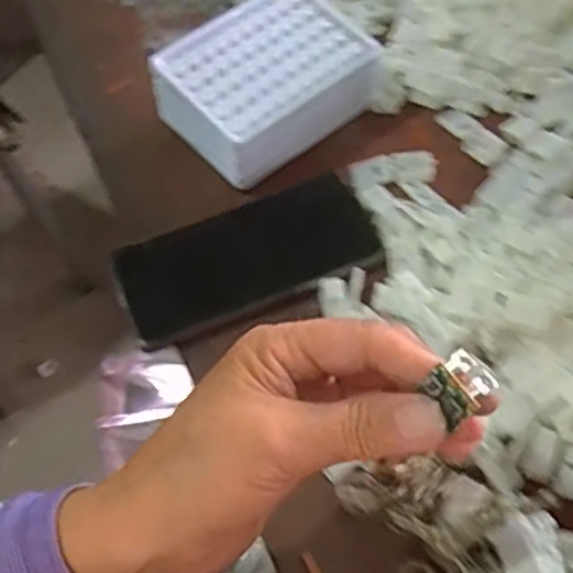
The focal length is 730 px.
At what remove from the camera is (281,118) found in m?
0.469

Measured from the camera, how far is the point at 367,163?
1.685 feet

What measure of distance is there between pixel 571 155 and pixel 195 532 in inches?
13.93

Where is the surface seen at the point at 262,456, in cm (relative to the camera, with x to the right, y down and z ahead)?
(-0.8, 5.9, 25.9)

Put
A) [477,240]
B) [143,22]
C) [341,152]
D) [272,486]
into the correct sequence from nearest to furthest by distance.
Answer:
[272,486]
[477,240]
[341,152]
[143,22]

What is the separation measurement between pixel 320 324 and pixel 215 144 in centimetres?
22.4

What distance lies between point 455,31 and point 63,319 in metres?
0.983

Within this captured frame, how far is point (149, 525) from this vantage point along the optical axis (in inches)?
10.52

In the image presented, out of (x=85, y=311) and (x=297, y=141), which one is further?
(x=85, y=311)

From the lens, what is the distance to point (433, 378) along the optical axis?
0.839 ft

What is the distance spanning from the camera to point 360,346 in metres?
0.275

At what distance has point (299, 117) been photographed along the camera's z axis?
1.576 ft

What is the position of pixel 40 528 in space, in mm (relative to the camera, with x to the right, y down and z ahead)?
(-93, 91, 283)

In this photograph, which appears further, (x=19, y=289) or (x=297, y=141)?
(x=19, y=289)

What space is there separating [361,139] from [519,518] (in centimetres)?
29.2

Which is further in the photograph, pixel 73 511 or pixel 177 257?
pixel 177 257

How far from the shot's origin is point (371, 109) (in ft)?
1.764

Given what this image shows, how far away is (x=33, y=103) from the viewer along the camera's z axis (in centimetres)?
167.5

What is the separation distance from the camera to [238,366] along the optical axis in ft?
0.924

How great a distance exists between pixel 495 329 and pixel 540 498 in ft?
0.318

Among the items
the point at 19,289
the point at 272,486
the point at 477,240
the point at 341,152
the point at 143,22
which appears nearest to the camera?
the point at 272,486

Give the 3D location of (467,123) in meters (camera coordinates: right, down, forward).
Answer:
(0.133, -0.119, 0.527)
